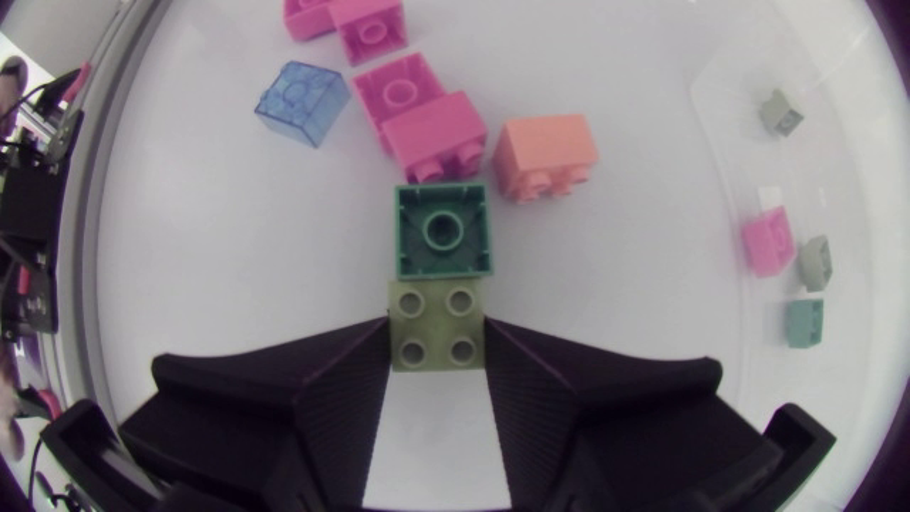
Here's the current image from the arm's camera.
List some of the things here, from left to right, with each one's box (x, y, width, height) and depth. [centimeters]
transparent blue toy brick: [256, 61, 95, 87]; 12.0 cm
bright pink toy brick: [283, 0, 61, 40]; 12.9 cm
bright pink toy brick: [330, 0, 78, 65]; 12.6 cm
bright pink toy brick: [353, 53, 92, 101]; 11.8 cm
bright pink toy brick: [384, 91, 102, 91]; 10.3 cm
teal toy brick: [388, 279, 97, 92]; 10.0 cm
teal toy brick: [395, 183, 97, 97]; 11.1 cm

